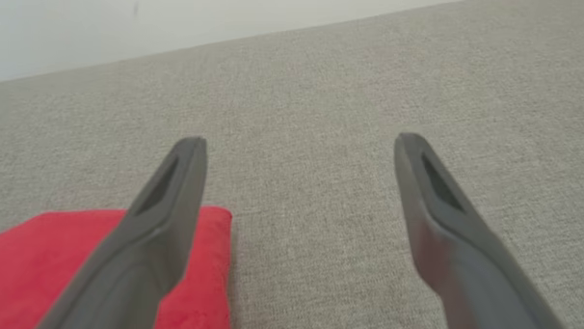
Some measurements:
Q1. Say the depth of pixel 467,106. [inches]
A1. 11.3 inches

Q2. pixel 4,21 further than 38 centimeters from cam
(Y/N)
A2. Y

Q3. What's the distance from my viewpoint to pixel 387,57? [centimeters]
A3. 35.4 centimeters

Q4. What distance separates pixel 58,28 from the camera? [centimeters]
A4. 59.2 centimeters

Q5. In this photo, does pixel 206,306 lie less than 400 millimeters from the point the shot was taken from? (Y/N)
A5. Y

